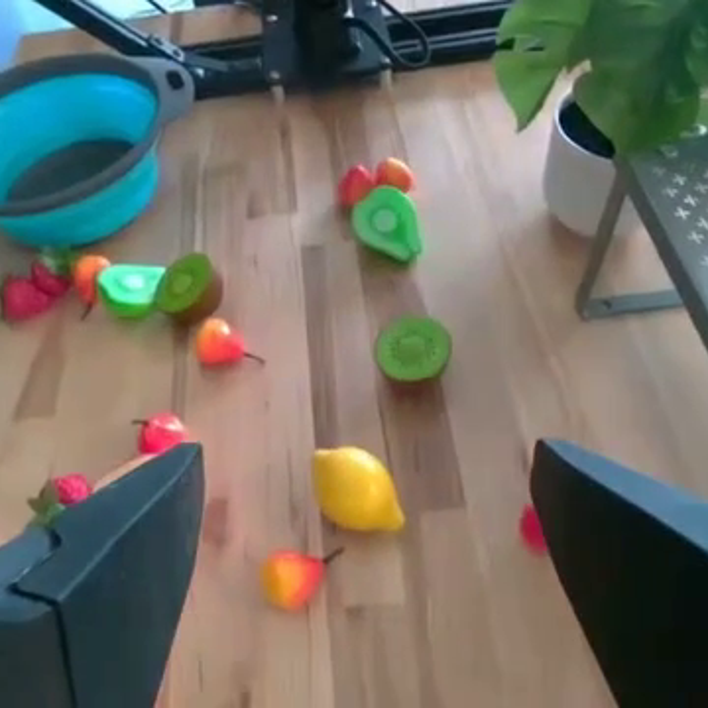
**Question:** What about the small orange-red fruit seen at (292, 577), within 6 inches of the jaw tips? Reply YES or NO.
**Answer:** NO.

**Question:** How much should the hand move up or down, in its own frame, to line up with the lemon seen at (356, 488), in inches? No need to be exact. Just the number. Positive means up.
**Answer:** -5

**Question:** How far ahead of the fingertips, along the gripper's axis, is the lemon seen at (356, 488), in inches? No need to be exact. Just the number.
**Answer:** 8

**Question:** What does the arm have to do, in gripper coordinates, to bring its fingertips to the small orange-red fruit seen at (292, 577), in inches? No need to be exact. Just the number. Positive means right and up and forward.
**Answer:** (-1, -7, 7)

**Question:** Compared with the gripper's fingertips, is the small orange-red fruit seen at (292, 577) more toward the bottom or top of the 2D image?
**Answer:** Bottom.

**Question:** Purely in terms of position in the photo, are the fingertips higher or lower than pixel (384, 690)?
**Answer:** Higher.

